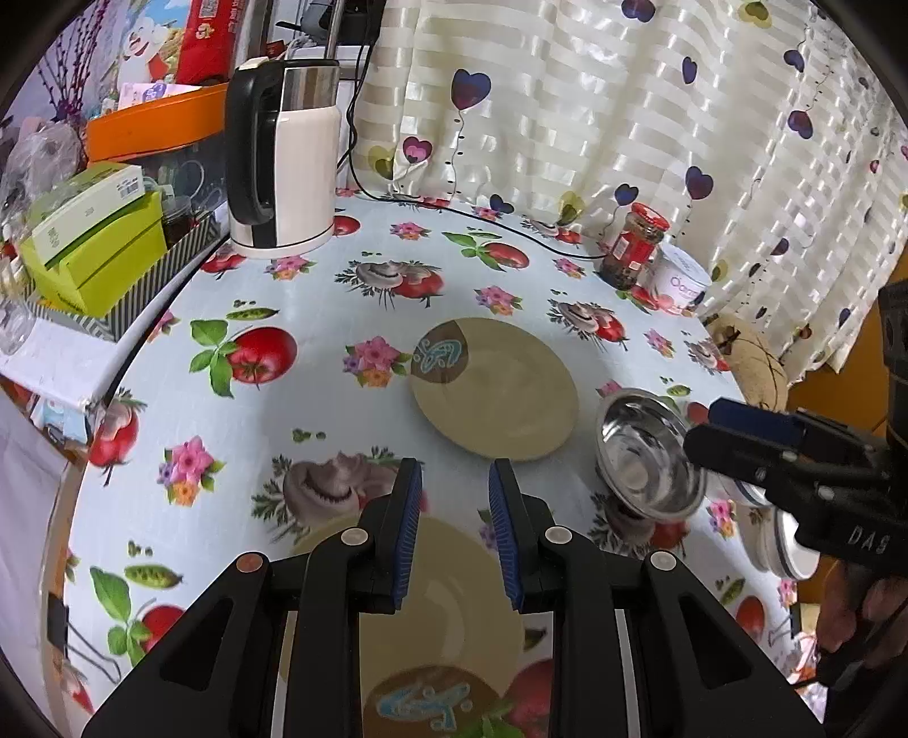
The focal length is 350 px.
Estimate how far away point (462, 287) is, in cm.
39.2
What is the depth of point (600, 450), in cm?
24.2
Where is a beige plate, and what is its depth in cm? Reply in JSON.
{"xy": [503, 395], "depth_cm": 29.9}
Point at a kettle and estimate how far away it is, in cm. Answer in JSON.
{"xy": [282, 118], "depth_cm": 24.2}
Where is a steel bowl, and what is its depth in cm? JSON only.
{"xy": [641, 462], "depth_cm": 29.1}
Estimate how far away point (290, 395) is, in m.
0.26
